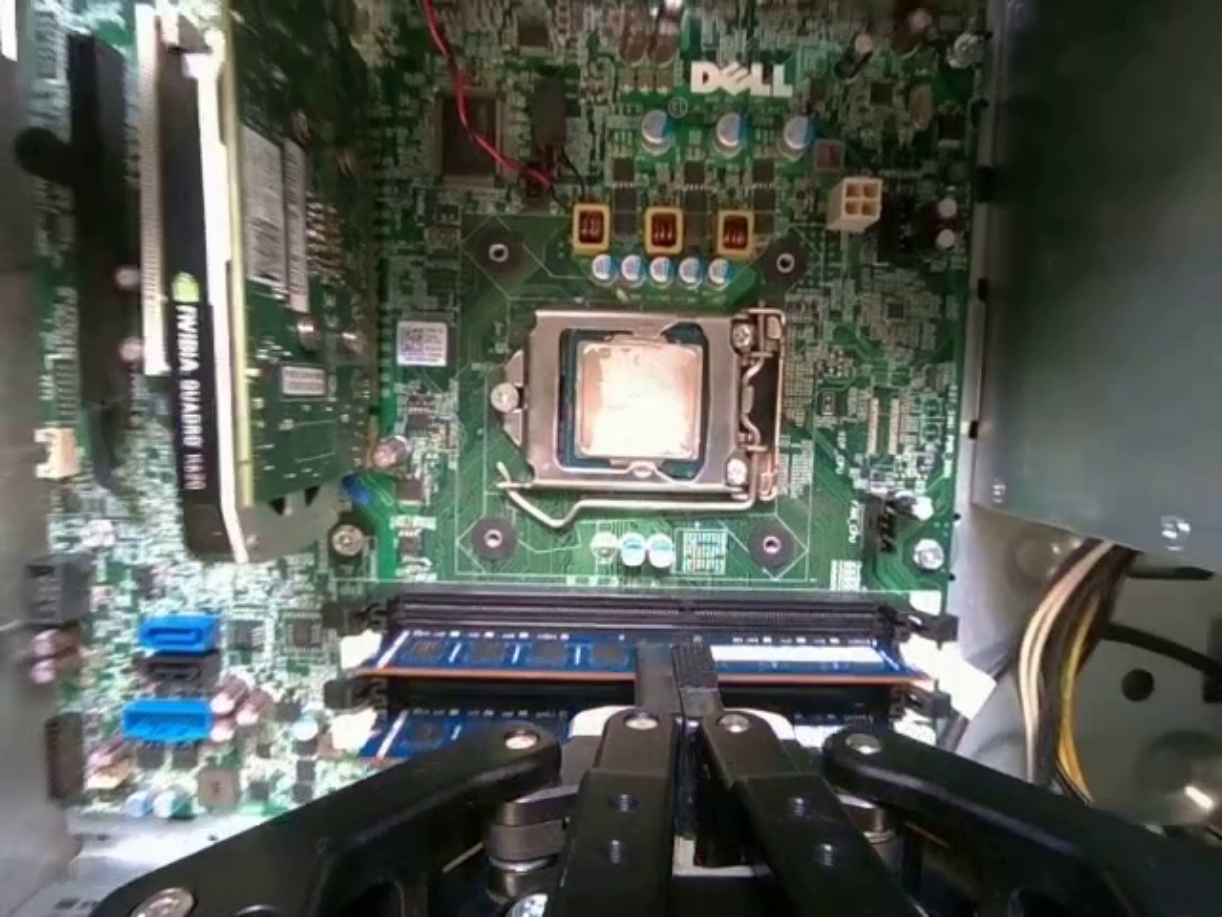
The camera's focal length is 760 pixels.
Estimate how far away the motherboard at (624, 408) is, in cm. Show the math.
Real size ≈ 24.4 cm
Edges: (44, 408), (959, 408)
Apparent size = 959 - 44 = 915 px
Depth = focal length · real size / apparent size = 760 · 24.4 / 915 = 20.3 cm
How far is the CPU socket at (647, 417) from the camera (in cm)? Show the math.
Real size ≈ 7.3 cm
Edges: (501, 419), (778, 417)
Apparent size = √((778 - 501)² + (419 - 417)²) = 277 px
Depth = focal length · real size / apparent size = 760 · 7.3 / 277 = 20.0 cm
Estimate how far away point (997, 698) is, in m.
0.220
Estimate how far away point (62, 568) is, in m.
0.196
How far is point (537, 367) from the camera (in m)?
0.195
